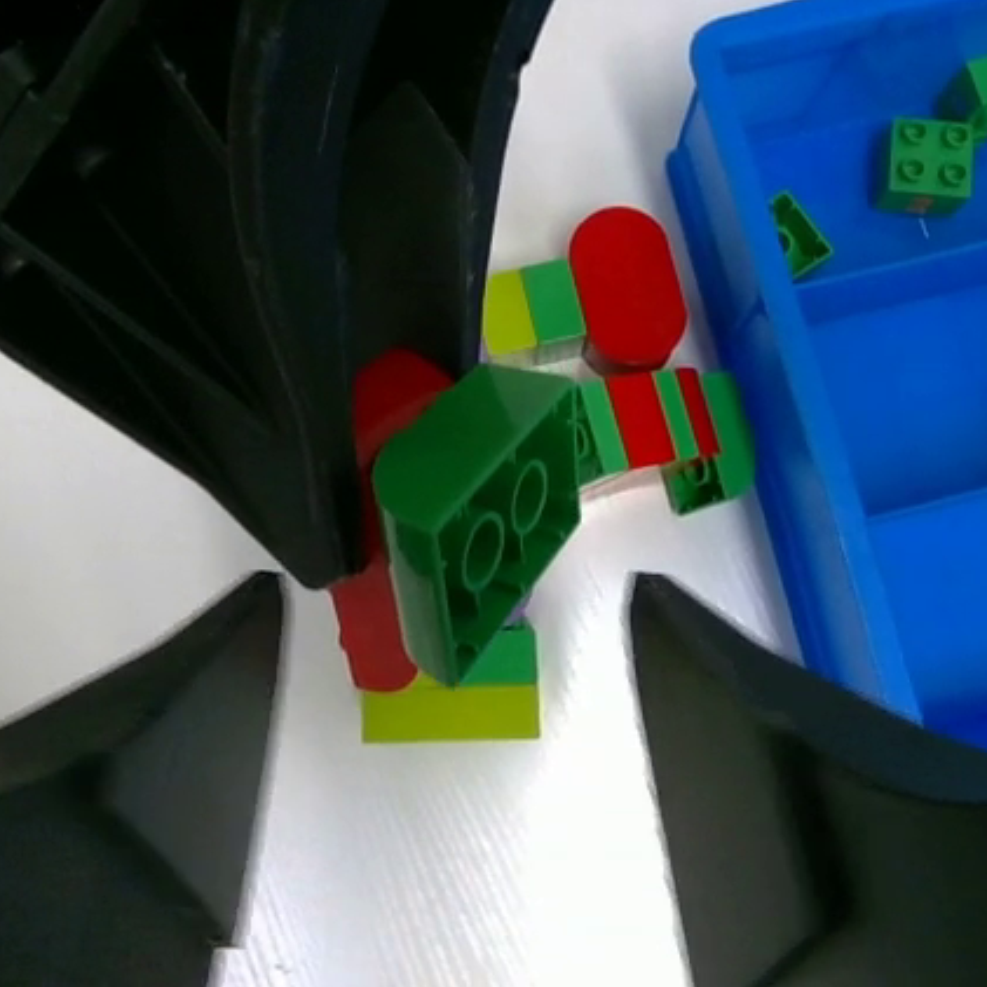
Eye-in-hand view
Operator: Pulled directly away from the camera, would the yellow-green brick seen at 509,336 lead the way ahead of the clamped green brick seen at 479,484?
a) no
b) yes
Robot: b) yes
Operator: Moving the yellow-green brick seen at 509,336 and the clamped green brick seen at 479,484 only sideways so that one eclipses the other as seen from the camera, which does the eclipsing, the clamped green brick seen at 479,484 or the yellow-green brick seen at 509,336?
a) the clamped green brick
b) the yellow-green brick
Robot: a) the clamped green brick
